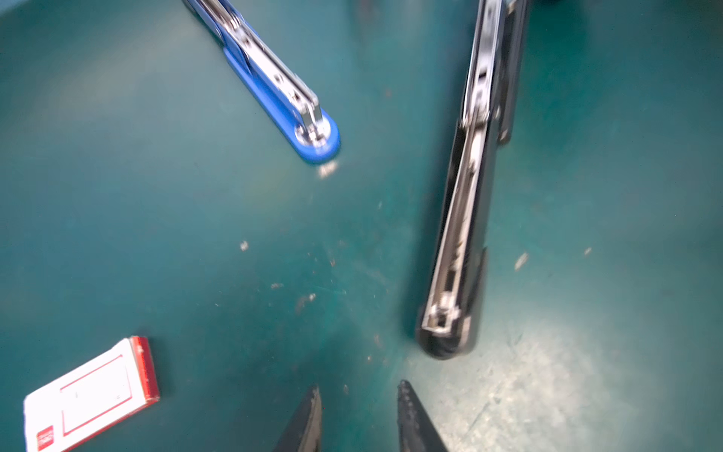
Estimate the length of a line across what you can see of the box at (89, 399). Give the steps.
Actual span ≈ 4.1 cm
Opposite edges: (73, 370), (105, 429)
Span in the image = √((105 − 73)² + (429 − 370)²) = 67 px
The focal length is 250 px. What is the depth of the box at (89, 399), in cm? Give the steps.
Distance from the camera = focal length × actual span ÷ span in the image = 250 × 4.1 ÷ 67 = 15.3 cm
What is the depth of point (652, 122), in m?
0.19
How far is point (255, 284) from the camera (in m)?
0.17
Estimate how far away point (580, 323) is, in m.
0.15
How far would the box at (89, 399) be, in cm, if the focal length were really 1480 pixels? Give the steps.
Distance from the camera = focal length × actual span ÷ span in the image = 1480 × 4.1 ÷ 67 = 90.6 cm
